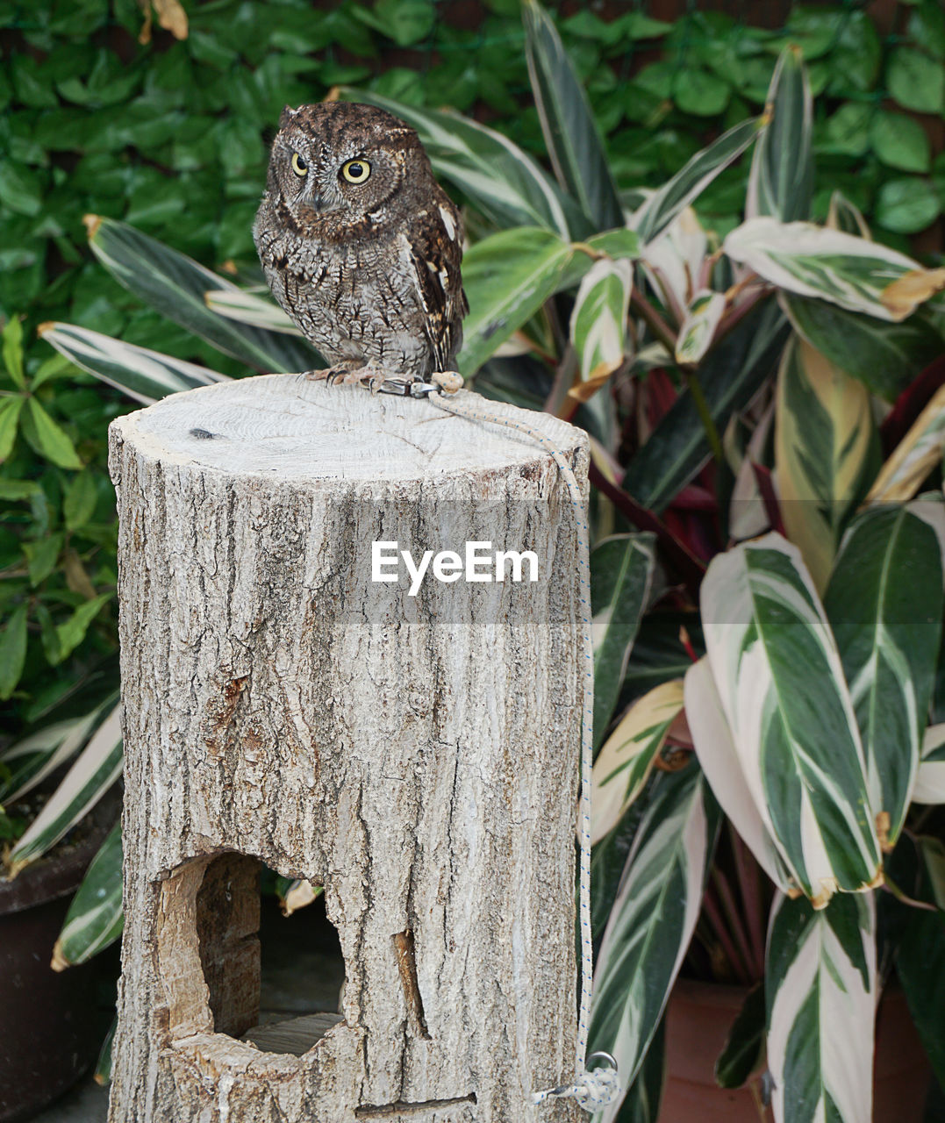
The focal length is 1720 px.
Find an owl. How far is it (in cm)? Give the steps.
Location: (363, 244)
Edge pixels: (316, 107), (408, 381)
Size in pixels = √((408 - 316)² + (381 - 107)²) = 289 px
Physical size ≈ 19.4 cm
Depth = focal length × physical size / size in pixels = 1720 × 19.4 / 289 = 115.5 cm
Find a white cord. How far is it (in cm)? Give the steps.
Location: (607, 1073)
Edge pixels: (540, 432), (601, 1106)
Size in pixels = √((601 - 540)² + (1106 - 432)²) = 677 px
Physical size ≈ 40.3 cm
Depth = focal length × physical size / size in pixels = 1720 × 40.3 / 677 = 102.4 cm
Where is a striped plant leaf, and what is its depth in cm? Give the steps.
Location: (789, 716)
Edge pixels: (741, 544), (840, 887)
Size in pixels = √((840 - 741)² + (887 - 544)²) = 357 px
Physical size ≈ 24.1 cm
Depth = focal length × physical size / size in pixels = 1720 × 24.1 / 357 = 116.1 cm
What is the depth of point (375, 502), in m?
0.945
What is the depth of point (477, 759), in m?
0.980
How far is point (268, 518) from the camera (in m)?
0.944
